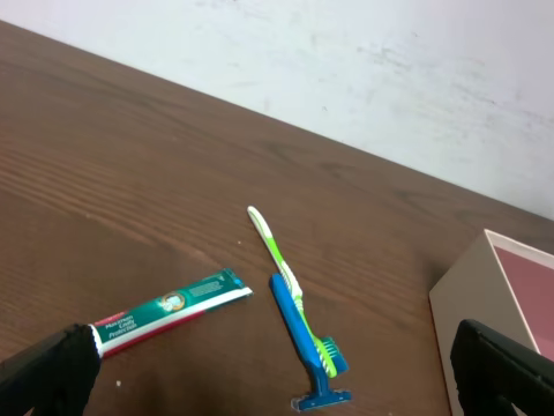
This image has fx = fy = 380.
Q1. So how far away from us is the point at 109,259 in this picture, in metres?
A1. approximately 0.291 m

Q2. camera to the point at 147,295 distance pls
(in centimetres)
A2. approximately 27.7 cm

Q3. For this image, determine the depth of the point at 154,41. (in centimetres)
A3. approximately 56.1 cm

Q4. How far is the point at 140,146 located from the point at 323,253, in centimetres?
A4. approximately 23.9 cm

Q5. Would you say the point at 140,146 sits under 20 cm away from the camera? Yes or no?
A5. no

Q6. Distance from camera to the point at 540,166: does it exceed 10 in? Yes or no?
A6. yes

